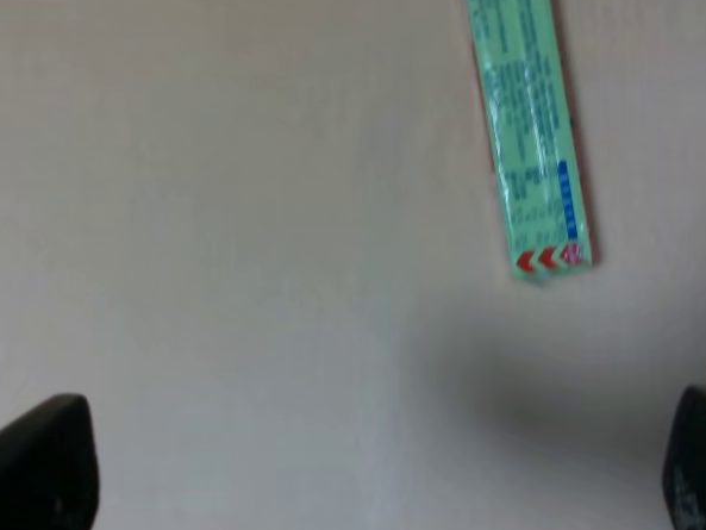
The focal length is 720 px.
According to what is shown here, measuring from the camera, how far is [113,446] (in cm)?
30.0

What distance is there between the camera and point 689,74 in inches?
10.70

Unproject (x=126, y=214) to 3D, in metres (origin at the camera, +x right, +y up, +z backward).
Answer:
(-0.092, 0.020, -0.295)

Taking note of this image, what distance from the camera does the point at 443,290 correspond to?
0.28 meters

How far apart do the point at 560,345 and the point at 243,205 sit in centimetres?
13.6

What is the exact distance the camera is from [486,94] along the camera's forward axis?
0.872ft

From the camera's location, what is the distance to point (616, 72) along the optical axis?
0.27 m

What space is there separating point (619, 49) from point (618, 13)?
0.01 meters

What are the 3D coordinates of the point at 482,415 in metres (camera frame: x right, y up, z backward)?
(0.051, -0.059, -0.286)

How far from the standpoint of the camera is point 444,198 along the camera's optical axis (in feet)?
0.93

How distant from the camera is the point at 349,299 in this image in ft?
0.94

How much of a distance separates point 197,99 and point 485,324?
0.14 meters

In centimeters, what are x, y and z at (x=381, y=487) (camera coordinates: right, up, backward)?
(1.1, -8.9, -29.1)

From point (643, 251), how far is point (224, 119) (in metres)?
0.17

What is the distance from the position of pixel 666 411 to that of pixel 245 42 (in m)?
0.22

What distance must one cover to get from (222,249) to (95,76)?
0.09 metres

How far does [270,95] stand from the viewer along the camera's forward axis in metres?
0.29

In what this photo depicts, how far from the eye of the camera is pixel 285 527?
29.6 centimetres
